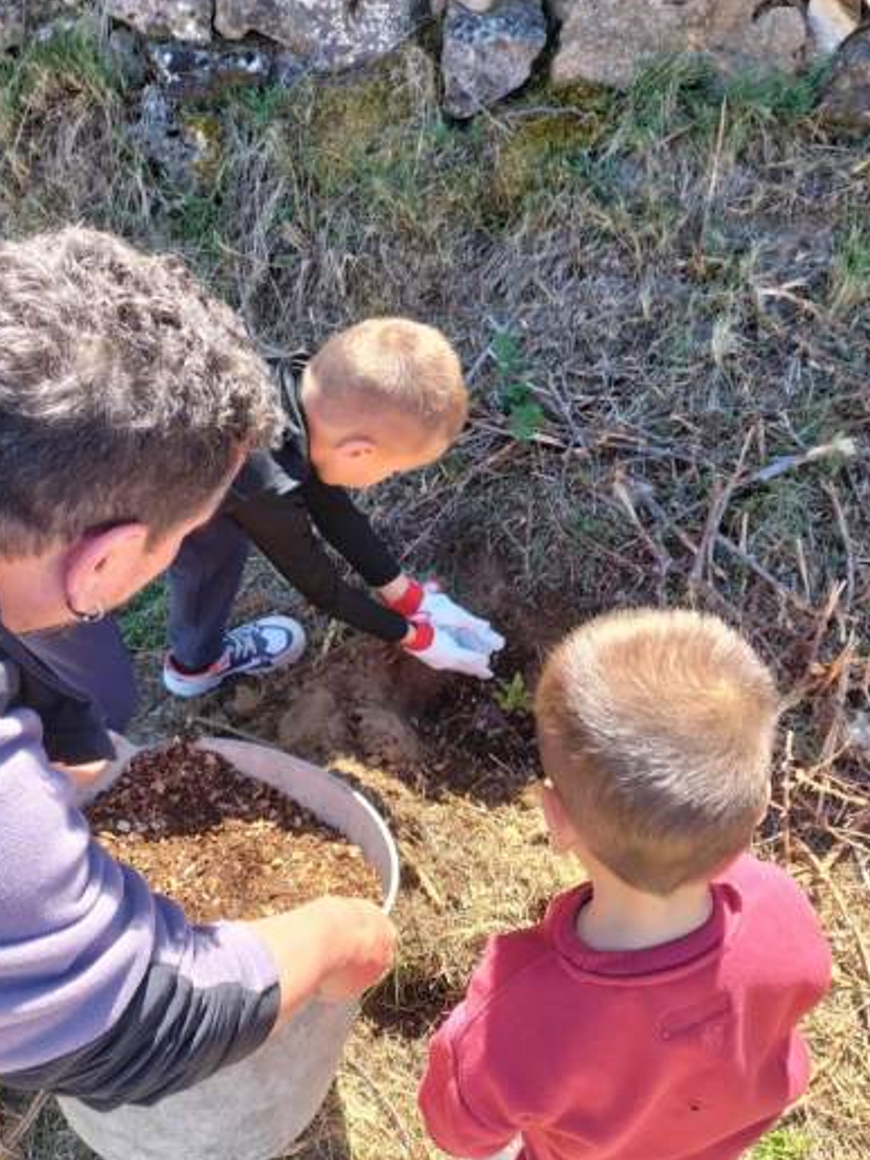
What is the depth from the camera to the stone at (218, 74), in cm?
266.4
